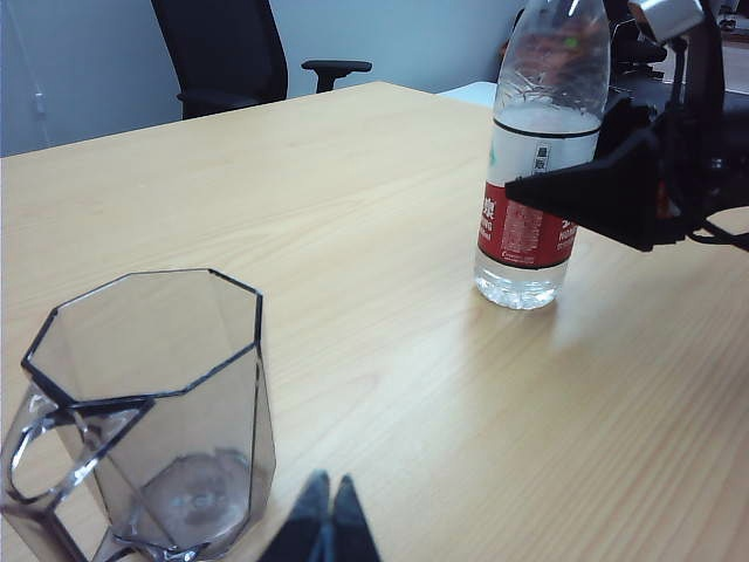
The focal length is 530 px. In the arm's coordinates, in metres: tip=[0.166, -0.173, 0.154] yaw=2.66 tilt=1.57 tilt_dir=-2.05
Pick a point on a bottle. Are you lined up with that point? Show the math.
Bottle: at (552, 87)
Where the gripper would land, going straight down: below the picture
Gap right in the picture ≈ 0.101 m
Gap up in the picture ≈ 0.249 m
Picture right, in the arm's axes = (cos(yaw), sin(yaw)) = (cos(2.66), sin(2.66)) = (-0.886, 0.463)
Picture up, in the arm's axes = (-sin(yaw), cos(yaw)) = (-0.463, -0.886)
Move = gap right × picture right + gap up × picture up = 0.101 × (-0.886, 0.463) + 0.249 × (-0.463, -0.886) = (-0.205, -0.174) m
Target = tip + move = (0.166, -0.173) + (-0.205, -0.174) = (-0.039, -0.347) m
Distance to move = √((-0.205)² + (-0.174)²) = 0.269 m
Lined up (within 0.02 m)? 0.269 ≥ 0.02, so no
